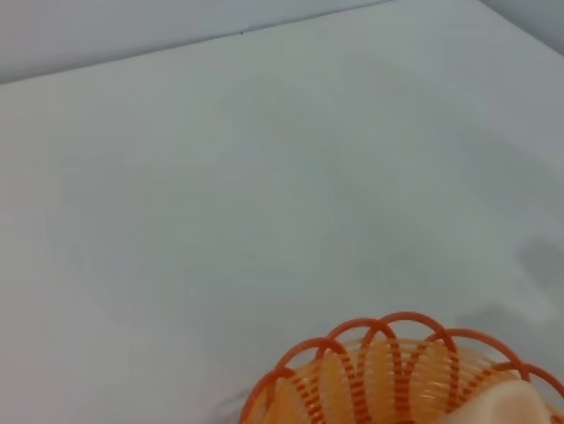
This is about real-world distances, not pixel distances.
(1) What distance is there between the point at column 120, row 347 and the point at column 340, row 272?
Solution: 141 mm
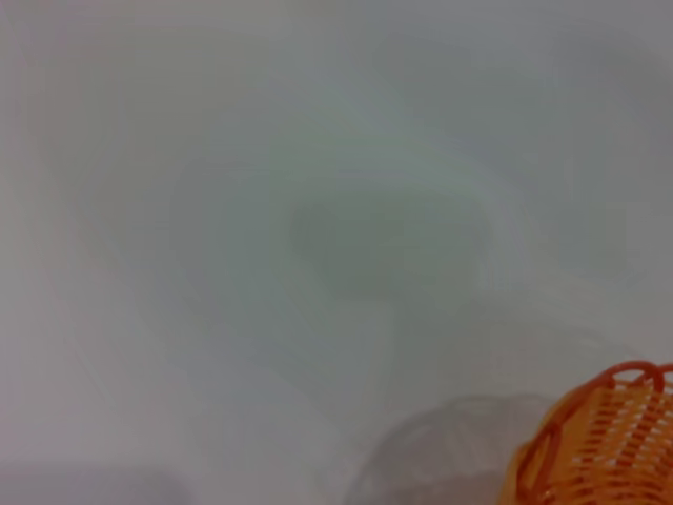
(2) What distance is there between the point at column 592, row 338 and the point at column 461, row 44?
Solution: 200 mm
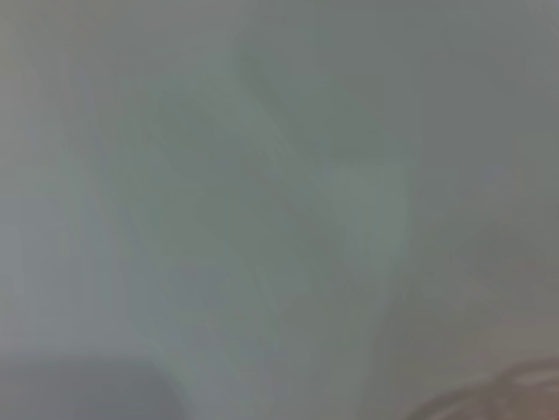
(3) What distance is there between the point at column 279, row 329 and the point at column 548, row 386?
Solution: 74 mm
